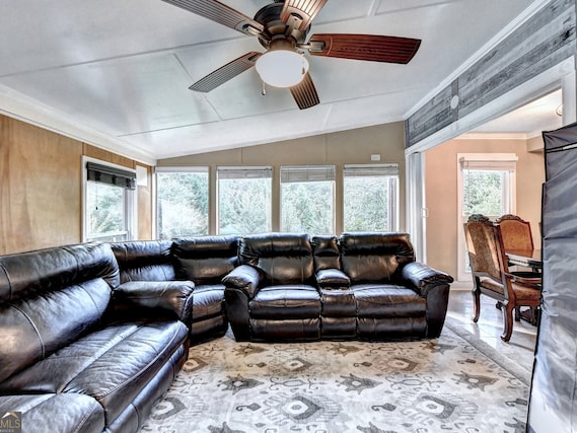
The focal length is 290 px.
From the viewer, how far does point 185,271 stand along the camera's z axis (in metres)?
3.34

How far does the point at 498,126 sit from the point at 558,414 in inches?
166

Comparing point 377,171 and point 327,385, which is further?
point 377,171

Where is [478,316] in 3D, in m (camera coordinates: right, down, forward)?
(2.11, 1.12, 3.27)

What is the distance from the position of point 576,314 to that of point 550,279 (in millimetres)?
213

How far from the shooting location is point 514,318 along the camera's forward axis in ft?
11.2

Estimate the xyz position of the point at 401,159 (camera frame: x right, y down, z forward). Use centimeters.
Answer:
(178, -90, 463)

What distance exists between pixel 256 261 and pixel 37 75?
8.24ft

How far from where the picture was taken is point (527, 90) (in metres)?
2.11

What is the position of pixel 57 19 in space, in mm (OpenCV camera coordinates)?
(-1320, -1122, 1612)

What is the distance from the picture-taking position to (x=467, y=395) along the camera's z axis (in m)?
1.94

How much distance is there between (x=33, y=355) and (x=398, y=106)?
4443mm

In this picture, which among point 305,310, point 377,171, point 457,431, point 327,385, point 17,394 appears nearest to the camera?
point 17,394

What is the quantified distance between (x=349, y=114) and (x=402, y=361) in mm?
3064

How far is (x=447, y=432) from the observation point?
161 cm

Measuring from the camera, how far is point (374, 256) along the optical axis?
3457mm

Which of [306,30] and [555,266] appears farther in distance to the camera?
[306,30]

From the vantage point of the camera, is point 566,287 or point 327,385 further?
point 327,385

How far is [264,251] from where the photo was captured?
3.40 meters

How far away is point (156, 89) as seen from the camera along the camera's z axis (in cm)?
252

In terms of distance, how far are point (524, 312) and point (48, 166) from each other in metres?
5.27

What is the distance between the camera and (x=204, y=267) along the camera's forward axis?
3.38 metres

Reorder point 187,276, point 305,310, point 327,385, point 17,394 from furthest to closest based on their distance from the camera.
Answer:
1. point 187,276
2. point 305,310
3. point 327,385
4. point 17,394
